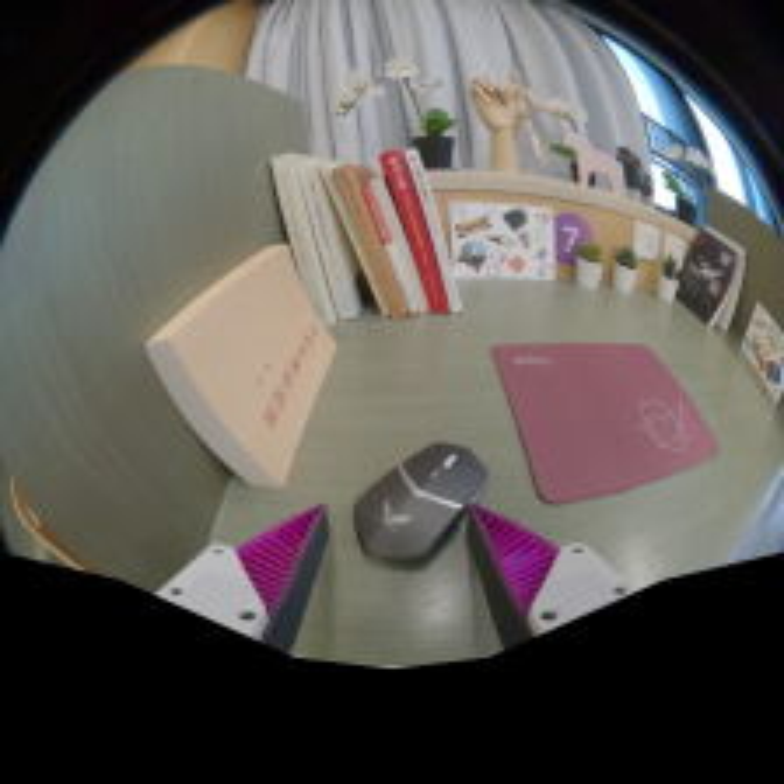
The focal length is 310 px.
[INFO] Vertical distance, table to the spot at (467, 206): 0.14 meters
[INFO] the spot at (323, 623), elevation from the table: 0.00 meters
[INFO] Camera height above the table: 0.20 meters
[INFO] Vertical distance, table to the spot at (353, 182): 0.21 meters
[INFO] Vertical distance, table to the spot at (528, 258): 0.04 meters
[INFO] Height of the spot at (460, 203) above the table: 0.15 meters
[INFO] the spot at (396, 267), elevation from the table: 0.08 meters
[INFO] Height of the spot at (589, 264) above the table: 0.05 meters
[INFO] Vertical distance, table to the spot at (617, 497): 0.00 meters
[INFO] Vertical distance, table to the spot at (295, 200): 0.20 meters
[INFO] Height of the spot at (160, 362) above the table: 0.13 meters
